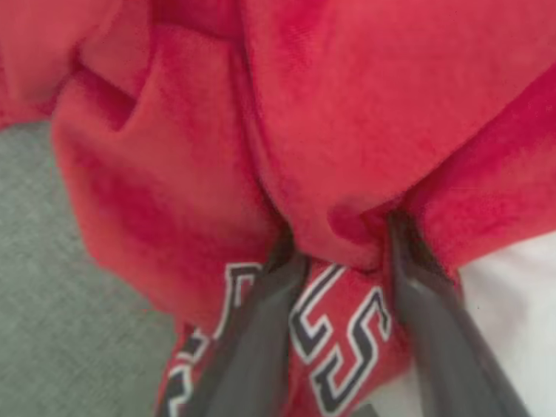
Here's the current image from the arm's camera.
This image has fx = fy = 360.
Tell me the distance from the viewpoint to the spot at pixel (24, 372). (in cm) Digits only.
7.6
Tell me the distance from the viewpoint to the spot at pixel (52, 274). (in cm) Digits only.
7.9
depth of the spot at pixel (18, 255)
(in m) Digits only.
0.079
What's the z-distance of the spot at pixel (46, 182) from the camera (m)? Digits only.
0.083
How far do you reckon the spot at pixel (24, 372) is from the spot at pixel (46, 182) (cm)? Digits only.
3.8
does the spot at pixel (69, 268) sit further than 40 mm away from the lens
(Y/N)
Y
